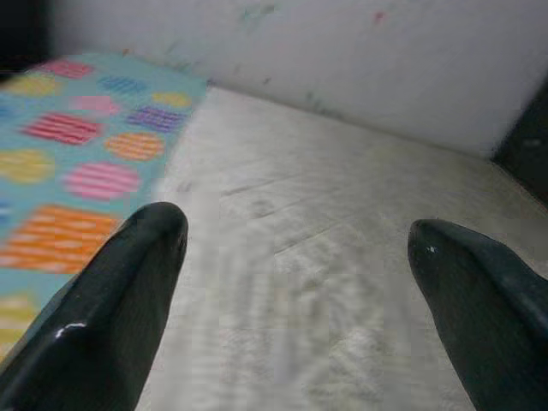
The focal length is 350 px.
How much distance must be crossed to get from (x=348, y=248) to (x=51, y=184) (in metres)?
0.55

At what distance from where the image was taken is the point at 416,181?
1.05 meters

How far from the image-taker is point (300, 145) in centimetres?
101.9

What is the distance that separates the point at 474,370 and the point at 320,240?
2.033 ft

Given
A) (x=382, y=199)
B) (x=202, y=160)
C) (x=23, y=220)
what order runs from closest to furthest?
1. (x=23, y=220)
2. (x=202, y=160)
3. (x=382, y=199)

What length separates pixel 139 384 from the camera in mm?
74

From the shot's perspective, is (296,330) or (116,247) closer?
(116,247)

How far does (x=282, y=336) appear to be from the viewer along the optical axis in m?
0.49

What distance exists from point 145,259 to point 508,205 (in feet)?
4.22

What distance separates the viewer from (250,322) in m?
0.49

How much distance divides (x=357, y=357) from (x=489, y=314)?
0.47 m

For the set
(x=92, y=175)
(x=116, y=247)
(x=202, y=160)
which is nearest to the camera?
(x=116, y=247)

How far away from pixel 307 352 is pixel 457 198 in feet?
2.56

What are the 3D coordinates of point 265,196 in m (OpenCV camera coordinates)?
(-0.025, -0.020, 0.761)

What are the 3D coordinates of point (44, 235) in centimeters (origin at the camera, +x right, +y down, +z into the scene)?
(-34.0, 4.4, 50.8)

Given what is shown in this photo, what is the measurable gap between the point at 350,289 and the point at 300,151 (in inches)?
19.38

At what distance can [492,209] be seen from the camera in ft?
3.43

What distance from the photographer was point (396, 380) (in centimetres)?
47.7

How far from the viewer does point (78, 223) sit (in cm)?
54.6

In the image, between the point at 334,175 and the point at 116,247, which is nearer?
the point at 116,247

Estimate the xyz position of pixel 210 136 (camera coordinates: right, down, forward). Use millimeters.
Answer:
(-175, -180, 911)

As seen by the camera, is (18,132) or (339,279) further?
(18,132)

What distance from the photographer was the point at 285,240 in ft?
2.16
